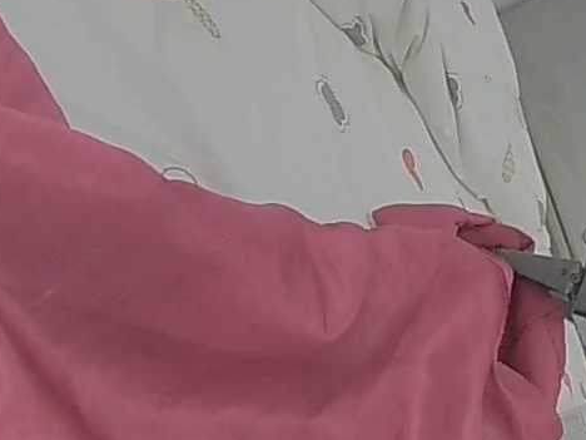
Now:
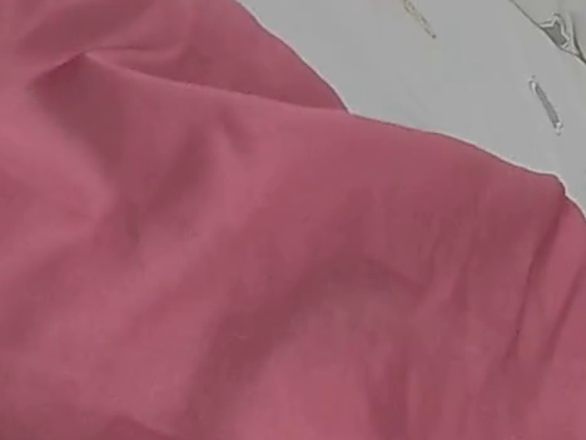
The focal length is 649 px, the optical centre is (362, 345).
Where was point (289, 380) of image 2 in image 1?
[2, 366]
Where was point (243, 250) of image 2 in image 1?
out of view
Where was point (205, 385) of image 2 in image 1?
out of view
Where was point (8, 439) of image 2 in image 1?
out of view
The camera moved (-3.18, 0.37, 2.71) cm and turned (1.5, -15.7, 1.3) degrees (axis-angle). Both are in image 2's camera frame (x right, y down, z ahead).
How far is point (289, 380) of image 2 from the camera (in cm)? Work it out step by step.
Same point in image 1: (2, 366)
Lens distortion: too large to triangulate
Depth ≈ 15.1 cm
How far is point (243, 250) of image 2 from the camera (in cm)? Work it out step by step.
Same point in image 1: out of view, so can't triangulate
Depth ≈ 13.9 cm
